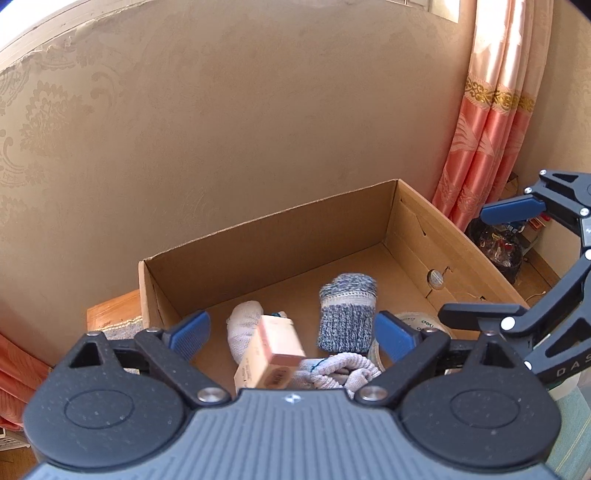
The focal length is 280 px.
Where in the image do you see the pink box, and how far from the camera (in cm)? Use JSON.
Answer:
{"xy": [272, 360], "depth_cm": 11.1}

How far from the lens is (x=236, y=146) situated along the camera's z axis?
48.7cm

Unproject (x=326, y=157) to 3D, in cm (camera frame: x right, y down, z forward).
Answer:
(7.7, -20.4, 59.2)

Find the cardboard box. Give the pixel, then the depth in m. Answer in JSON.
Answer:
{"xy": [281, 236], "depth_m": 0.277}

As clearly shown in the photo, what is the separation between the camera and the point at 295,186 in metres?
0.614

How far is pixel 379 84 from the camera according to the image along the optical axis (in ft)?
1.662

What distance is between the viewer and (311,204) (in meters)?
0.264

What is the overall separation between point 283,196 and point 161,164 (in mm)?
282

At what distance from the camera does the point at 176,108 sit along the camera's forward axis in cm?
38.7

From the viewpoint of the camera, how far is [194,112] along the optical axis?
40.6 centimetres

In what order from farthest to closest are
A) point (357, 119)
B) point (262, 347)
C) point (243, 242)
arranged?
point (357, 119), point (243, 242), point (262, 347)

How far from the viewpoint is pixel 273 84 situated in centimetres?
43.0

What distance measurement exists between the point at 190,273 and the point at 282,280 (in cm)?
11.7

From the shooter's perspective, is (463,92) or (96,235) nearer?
(96,235)

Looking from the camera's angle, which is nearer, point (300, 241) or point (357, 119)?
point (300, 241)

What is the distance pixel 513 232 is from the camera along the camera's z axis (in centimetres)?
78.7

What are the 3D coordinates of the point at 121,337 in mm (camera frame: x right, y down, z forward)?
(-208, 108, 276)

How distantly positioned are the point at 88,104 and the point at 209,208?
32.8cm

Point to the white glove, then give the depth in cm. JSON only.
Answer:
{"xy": [244, 327], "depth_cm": 25.2}

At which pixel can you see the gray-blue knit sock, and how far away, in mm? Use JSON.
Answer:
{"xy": [347, 314], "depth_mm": 257}

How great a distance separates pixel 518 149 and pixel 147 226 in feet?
3.729
